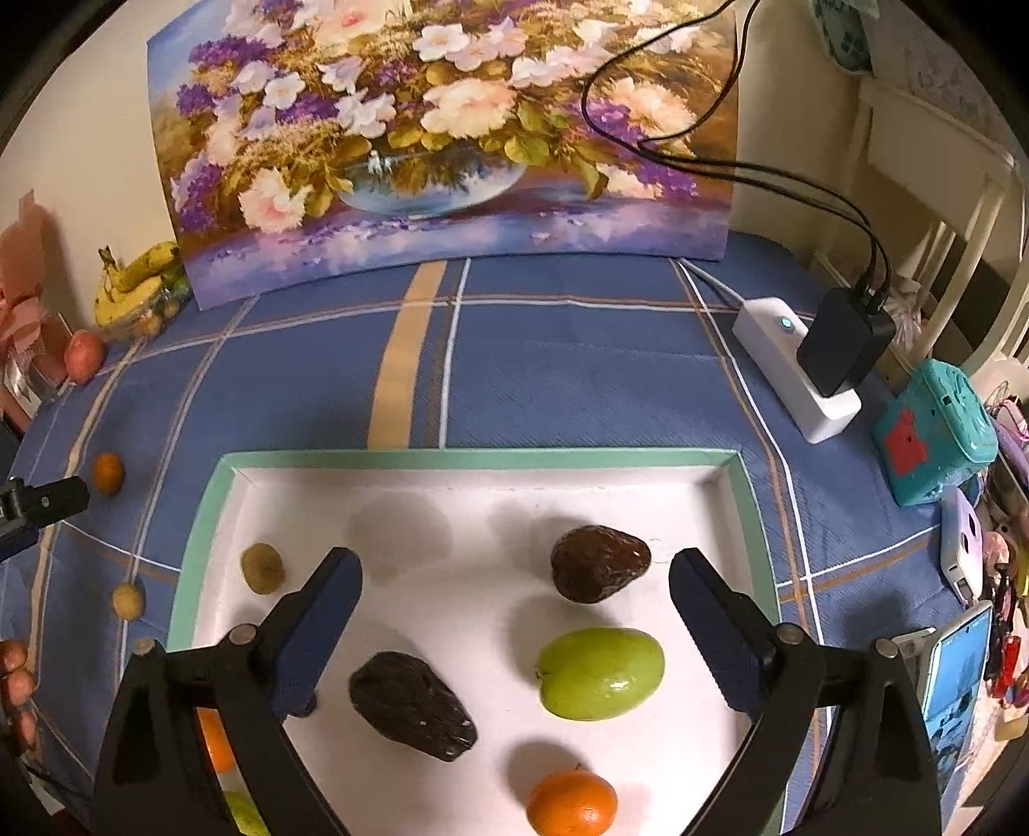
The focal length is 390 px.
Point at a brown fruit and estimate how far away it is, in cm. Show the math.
Location: (599, 564)
Edges: (554, 586), (635, 535)
Size in pixels = √((635 - 554)² + (586 - 535)²) = 96 px
True size ≈ 4.1 cm
Depth = focal length × true size / size in pixels = 390 × 4.1 / 96 = 16.7 cm
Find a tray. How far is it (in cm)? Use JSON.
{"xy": [476, 458], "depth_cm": 18.8}
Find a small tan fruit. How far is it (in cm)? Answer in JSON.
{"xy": [262, 568], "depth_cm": 16.2}
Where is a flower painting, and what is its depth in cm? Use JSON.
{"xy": [451, 129], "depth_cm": 24.8}
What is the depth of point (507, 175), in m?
0.279
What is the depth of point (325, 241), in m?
0.311
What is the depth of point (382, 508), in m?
0.199
